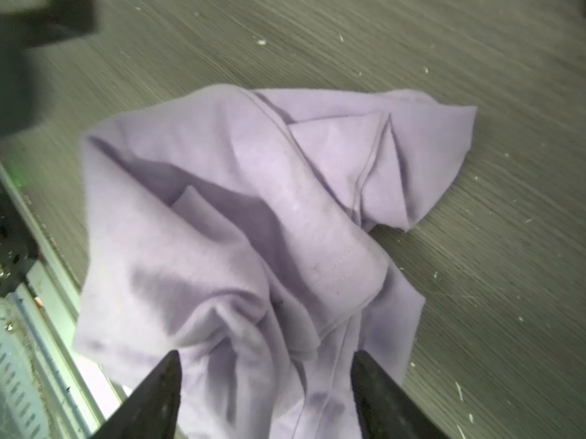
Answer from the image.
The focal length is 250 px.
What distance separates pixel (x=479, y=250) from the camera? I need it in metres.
Its depth is about 0.15 m.
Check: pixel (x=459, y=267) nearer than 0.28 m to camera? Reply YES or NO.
YES
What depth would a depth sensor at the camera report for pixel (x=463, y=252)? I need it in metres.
I'd estimate 0.16 m.
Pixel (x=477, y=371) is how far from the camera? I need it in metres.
The camera is 0.15 m from pixel (x=477, y=371).
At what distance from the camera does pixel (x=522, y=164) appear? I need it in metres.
Close to 0.15 m.
